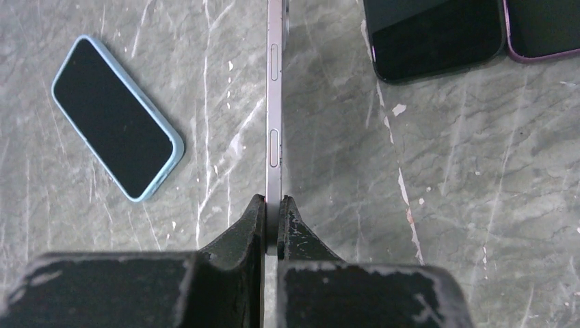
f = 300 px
Work out how far the spot at (x=98, y=50) is from the camera's viewpoint. Answer: 257mm.
Work out how far the spot at (x=161, y=130) is from the camera's viewpoint. Answer: 240mm.
Work out how far the spot at (x=173, y=119) is from the camera's viewpoint. Answer: 250mm.
Work out how far the spot at (x=442, y=144) is from the camera's viewpoint. Answer: 181mm.
Work out how far the spot at (x=454, y=169) is from the camera's viewpoint. Answer: 180mm.
